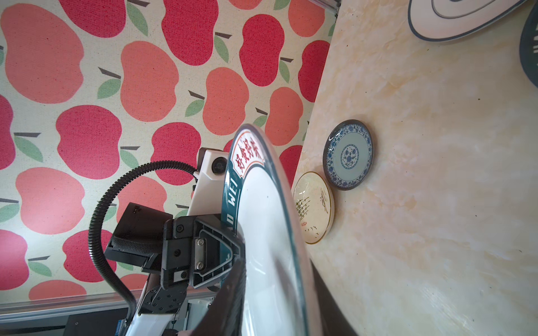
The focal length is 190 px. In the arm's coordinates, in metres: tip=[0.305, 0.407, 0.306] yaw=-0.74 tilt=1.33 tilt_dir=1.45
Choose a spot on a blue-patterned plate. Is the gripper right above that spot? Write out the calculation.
Blue-patterned plate: at (349, 154)
Going straight down, the gripper lands at: (523, 259)
Offset right in the image ≈ -0.185 m
Offset up in the image ≈ 0.204 m
Image right, in the arm's axes = (cos(yaw), sin(yaw)) = (cos(-0.74), sin(-0.74)) = (0.738, -0.674)
Image up, in the arm's axes = (-sin(yaw), cos(yaw)) = (0.674, 0.738)
Move = offset right × image right + offset up × image up = -0.185 × (0.738, -0.674) + 0.204 × (0.674, 0.738) = (0.001, 0.275) m
Goal = tip + move = (0.305, 0.407) + (0.001, 0.275) = (0.306, 0.682) m
Distance to move = √(0.001² + 0.275²) = 0.275 m
Lined up (within 0.02 m)? 0.275 ≥ 0.02, so no
